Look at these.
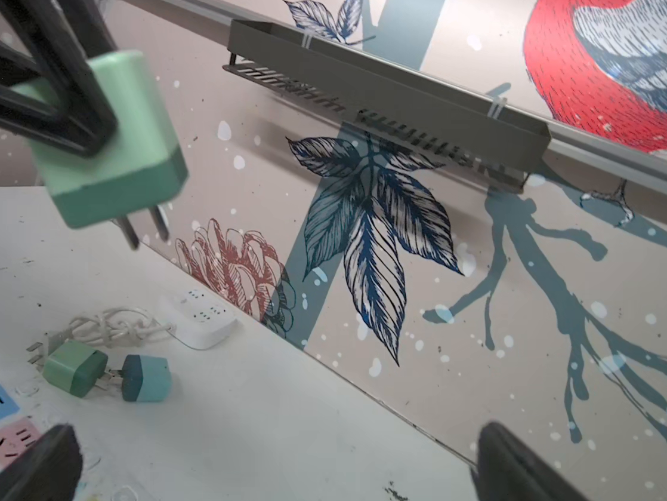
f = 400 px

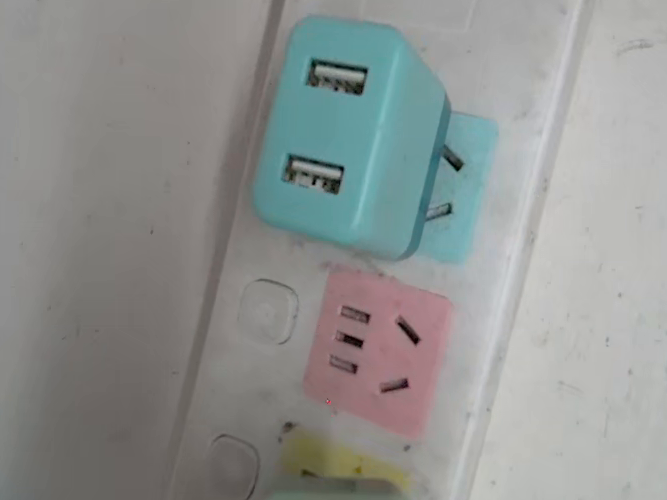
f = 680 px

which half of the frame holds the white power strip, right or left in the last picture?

right

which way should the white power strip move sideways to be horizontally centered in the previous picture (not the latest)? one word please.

right

